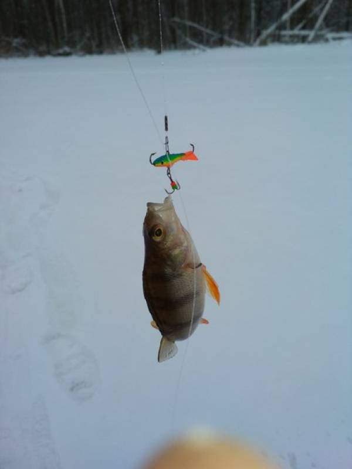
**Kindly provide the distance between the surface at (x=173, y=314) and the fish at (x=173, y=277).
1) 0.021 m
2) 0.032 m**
2

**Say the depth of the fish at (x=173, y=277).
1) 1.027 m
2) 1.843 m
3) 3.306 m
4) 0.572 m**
4

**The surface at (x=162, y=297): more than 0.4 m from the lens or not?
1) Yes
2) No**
1

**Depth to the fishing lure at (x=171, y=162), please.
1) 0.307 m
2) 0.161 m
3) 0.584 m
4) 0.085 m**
3

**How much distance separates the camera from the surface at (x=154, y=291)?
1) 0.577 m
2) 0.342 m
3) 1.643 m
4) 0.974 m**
1

